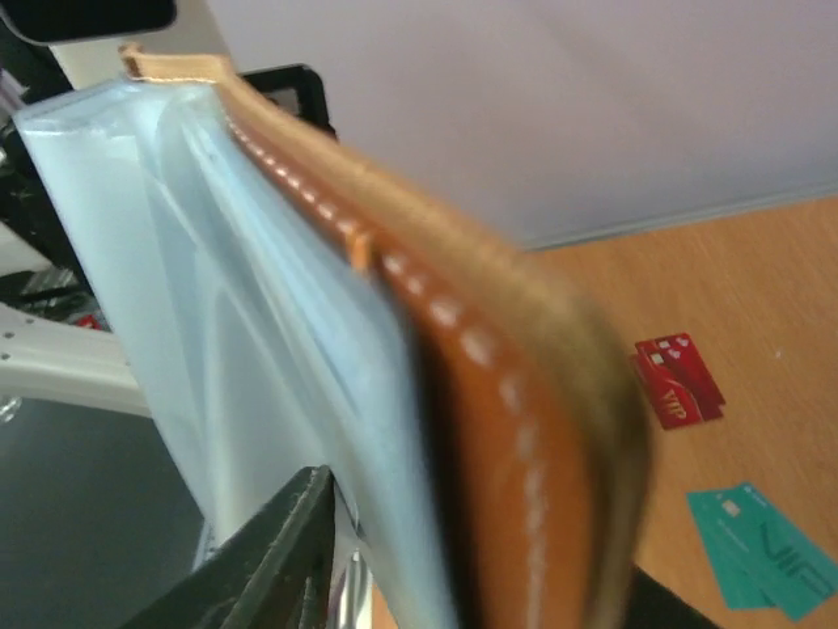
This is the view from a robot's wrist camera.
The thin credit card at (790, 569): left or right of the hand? right
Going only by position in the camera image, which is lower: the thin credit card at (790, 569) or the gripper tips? the thin credit card at (790, 569)
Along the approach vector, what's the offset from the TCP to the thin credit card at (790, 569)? 181 millimetres
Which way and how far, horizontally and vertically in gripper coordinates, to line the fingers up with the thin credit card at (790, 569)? right 267 millimetres, then down 255 millimetres
